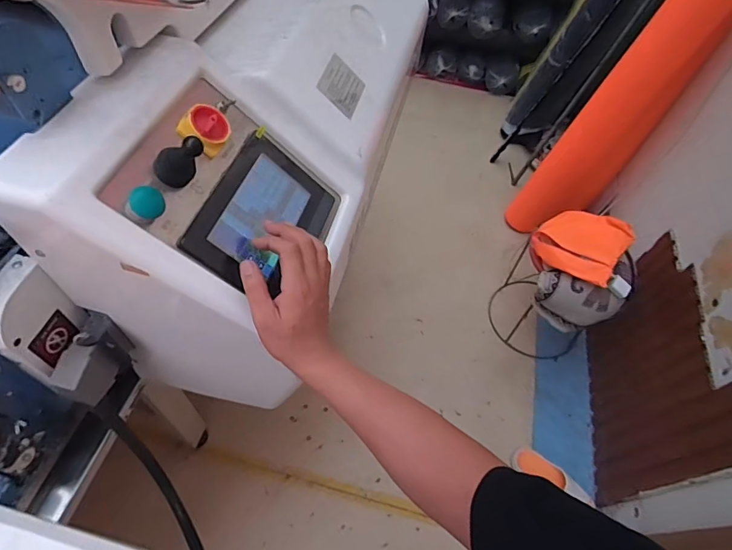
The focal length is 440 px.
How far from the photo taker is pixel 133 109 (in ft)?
1.55

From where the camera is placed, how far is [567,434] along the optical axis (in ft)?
5.03

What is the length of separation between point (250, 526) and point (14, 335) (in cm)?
109.3

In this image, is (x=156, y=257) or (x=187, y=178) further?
(x=187, y=178)

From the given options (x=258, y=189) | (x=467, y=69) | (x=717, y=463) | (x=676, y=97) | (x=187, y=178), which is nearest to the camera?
(x=187, y=178)

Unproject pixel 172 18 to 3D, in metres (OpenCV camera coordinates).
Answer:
(-0.242, -0.320, 0.555)

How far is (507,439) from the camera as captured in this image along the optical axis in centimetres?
152.5

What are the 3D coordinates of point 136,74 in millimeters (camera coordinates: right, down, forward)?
(-262, -228, 507)

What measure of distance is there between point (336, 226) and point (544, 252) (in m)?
0.96

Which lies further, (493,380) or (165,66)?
(493,380)

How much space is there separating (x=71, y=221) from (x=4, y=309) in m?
0.15

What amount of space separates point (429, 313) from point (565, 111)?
46.21 inches

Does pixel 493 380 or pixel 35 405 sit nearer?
pixel 35 405

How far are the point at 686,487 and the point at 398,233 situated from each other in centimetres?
117.6

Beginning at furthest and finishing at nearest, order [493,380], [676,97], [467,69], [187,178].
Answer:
[467,69]
[493,380]
[676,97]
[187,178]

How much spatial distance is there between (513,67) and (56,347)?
8.592 feet

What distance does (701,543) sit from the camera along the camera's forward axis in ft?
2.89

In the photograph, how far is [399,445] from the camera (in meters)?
0.46

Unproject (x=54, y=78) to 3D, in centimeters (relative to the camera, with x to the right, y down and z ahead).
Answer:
(-31.6, -19.9, 45.1)

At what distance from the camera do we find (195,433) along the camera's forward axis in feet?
4.59

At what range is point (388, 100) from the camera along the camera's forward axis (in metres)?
0.77

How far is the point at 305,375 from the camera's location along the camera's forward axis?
479 millimetres

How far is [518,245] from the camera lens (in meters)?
1.97
